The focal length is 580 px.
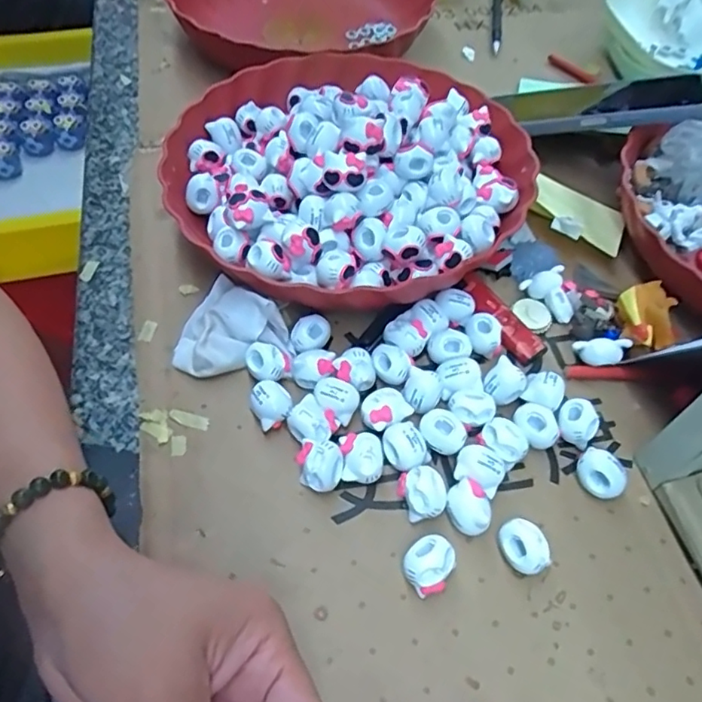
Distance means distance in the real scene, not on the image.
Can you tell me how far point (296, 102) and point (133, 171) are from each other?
0.444 ft

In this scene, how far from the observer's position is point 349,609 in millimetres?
270

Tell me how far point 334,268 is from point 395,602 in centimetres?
17.5

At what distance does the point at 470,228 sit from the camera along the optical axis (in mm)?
355

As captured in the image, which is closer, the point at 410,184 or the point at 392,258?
the point at 392,258

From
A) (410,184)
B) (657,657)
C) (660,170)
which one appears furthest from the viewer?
(660,170)

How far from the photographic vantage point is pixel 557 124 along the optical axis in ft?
1.40

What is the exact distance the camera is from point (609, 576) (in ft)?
0.94

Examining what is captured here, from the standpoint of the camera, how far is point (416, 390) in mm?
317

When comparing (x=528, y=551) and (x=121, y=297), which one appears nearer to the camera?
(x=528, y=551)

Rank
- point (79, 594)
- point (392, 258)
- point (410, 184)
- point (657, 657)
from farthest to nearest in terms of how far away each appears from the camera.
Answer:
point (410, 184), point (392, 258), point (657, 657), point (79, 594)

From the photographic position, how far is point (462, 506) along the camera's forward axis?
0.937 feet

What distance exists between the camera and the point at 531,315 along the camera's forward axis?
0.37 meters

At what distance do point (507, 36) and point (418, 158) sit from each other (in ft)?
1.00

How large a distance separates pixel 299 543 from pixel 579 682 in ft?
0.46

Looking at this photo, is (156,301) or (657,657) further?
(156,301)

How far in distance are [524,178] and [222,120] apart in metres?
0.22

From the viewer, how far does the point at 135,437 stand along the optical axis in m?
0.32

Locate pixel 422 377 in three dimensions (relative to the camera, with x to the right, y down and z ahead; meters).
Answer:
(0.039, 0.015, 0.318)

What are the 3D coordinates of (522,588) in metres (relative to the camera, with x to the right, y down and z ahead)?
(0.083, 0.115, 0.281)

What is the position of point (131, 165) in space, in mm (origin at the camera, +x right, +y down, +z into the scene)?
(-170, -144, 451)

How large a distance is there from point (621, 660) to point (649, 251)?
9.72 inches

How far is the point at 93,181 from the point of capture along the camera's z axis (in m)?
0.44
